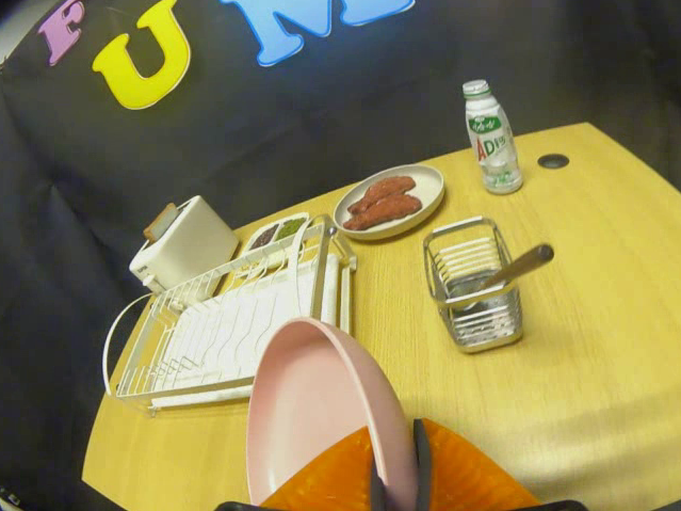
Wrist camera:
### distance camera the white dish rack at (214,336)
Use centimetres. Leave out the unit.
54.3

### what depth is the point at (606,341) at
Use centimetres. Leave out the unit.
23.1

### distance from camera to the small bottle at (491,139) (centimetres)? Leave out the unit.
42.0

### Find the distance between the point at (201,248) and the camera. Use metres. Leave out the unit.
0.683

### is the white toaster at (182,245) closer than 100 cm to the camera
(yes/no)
yes

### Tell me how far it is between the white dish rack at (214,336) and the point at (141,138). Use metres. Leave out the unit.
0.628

